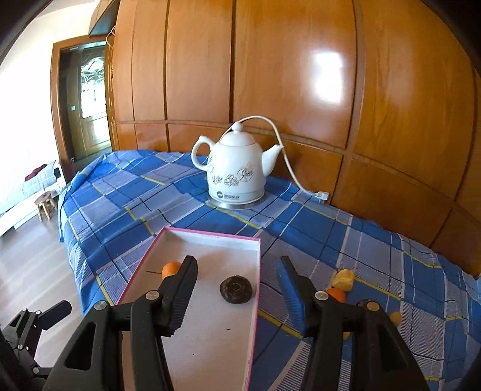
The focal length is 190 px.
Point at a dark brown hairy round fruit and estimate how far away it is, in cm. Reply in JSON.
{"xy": [236, 288], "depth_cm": 24.3}
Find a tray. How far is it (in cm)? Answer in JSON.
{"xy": [209, 353], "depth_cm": 18.2}
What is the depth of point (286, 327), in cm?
21.6
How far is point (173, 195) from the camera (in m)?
0.48
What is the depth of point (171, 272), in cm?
24.5
